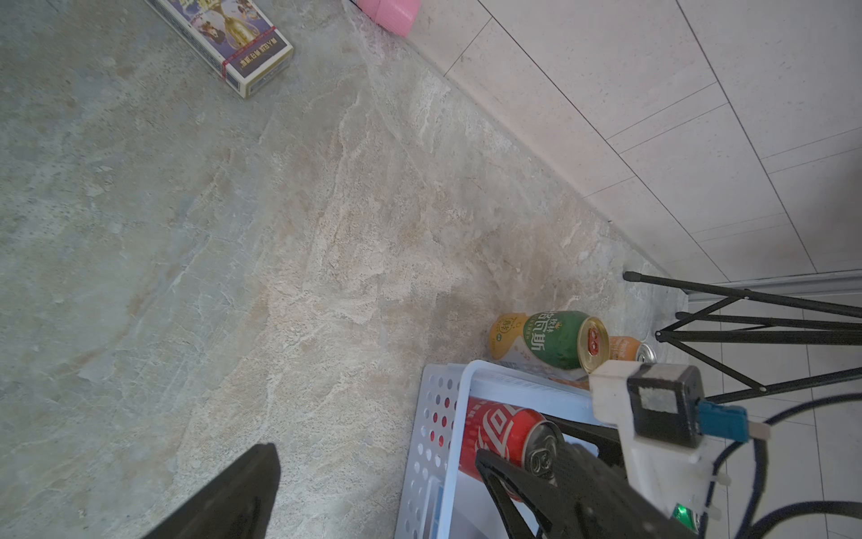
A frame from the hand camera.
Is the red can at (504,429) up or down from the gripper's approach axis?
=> down
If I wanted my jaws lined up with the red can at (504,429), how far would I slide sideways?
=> right: 6.6cm
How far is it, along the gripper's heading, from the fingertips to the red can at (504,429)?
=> around 9.7cm
